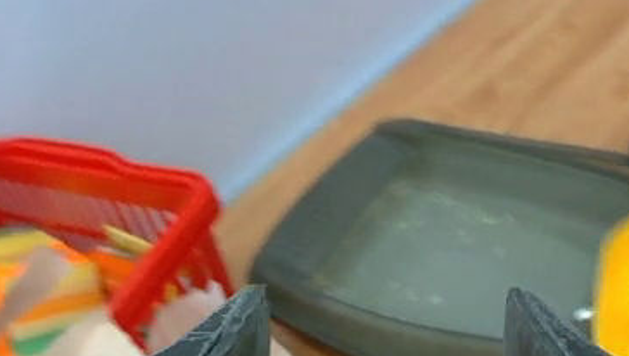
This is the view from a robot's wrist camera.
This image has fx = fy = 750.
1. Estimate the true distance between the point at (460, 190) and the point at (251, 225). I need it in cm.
23
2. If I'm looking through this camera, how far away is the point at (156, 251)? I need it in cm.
47
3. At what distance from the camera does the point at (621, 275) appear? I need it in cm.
34
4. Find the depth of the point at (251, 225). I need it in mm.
828
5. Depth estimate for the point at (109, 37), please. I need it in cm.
75
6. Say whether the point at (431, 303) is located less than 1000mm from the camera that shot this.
Yep
